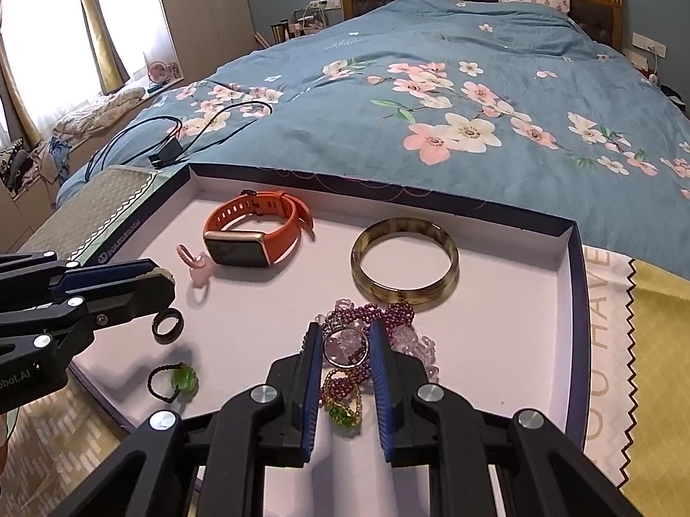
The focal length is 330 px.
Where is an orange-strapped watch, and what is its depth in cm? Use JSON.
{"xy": [239, 249], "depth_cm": 19.5}
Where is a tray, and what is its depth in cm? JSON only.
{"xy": [510, 336], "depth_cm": 15.1}
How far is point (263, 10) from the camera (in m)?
2.178
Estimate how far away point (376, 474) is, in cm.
11.6
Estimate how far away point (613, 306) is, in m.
0.148
